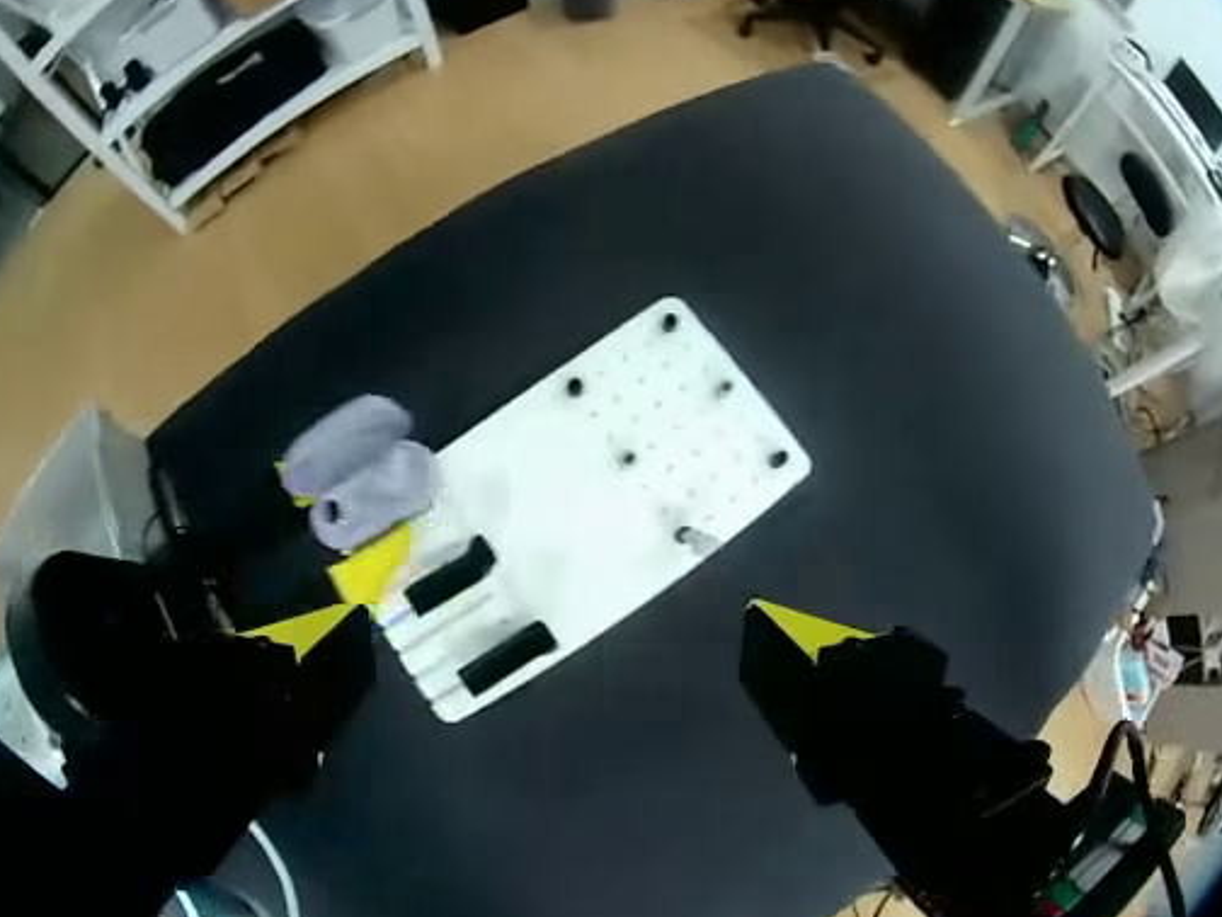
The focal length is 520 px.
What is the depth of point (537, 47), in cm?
148.4
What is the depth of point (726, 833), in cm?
26.6
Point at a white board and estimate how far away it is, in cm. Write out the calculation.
Pixel: (643, 454)
Endpoints: (498, 410), (638, 608)
Size in pixels = sqrt((638 - 498)**2 + (608 - 410)**2) = 242 px
True size ~ 16.0 cm
Distance = focal length * true size / size in pixels = 520 * 16.0 / 242 = 34.4 cm
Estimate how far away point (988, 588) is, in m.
0.29
